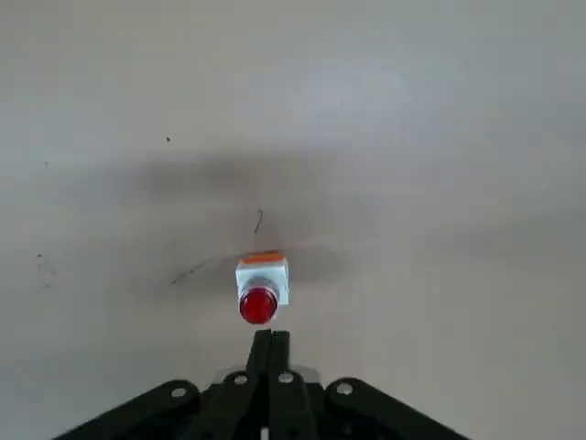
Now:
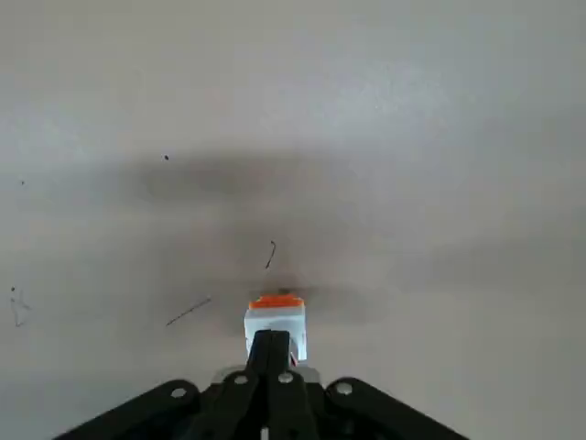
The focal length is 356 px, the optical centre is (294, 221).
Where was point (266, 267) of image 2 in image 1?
[255, 231]
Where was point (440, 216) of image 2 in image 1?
[401, 184]
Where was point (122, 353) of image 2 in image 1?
[133, 310]
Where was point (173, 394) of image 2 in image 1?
on the gripper
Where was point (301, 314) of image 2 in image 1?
[285, 267]
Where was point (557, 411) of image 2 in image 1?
[506, 351]
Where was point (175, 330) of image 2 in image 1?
[178, 288]
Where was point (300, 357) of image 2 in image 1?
[281, 302]
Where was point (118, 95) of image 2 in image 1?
[125, 86]
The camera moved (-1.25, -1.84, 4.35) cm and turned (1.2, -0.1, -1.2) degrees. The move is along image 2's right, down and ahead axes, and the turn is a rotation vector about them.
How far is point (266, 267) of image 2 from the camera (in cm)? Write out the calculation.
Same point in image 1: (255, 231)
Lens distortion: small
Corrected for the turn = (255, 231) rotated by (-1.2, 0.1, 1.2) degrees = (255, 238)
Disparity in y = 238 - 267 = -29 px
Pixels from centre = 238 - 221 = 17 px
Depth = (focal length · move down - pixels from centre · move ahead) / disparity = (356 · (-1.84) - 17 · 4.35) / (-29) = (-655.04 - 73.95) / (-29) = -728.99 / (-29) = 25.1 cm
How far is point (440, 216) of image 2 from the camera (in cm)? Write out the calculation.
Same point in image 1: (401, 184)
Lens distortion: small
Corrected for the turn = (401, 184) rotated by (-1.2, 0.1, 1.2) degrees = (402, 194)
Disparity in x = 402 - 440 = -38 px
Pixels from centre = 402 - 294 = 108 px
Depth = (focal length · move right - pixels from centre · move ahead) / disparity = (356 · (-1.25) - 108 · 4.35) / (-38) = (-445 - 469.8) / (-38) = -914.8 / (-38) = 24.1 cm
